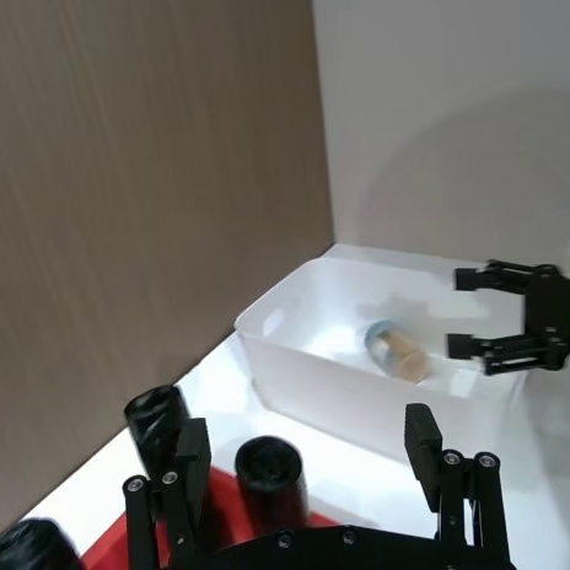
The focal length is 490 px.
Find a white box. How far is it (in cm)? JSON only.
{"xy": [316, 376], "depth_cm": 49.5}
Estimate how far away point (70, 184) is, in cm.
48.6
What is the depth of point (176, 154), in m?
0.598
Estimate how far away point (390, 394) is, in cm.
44.5
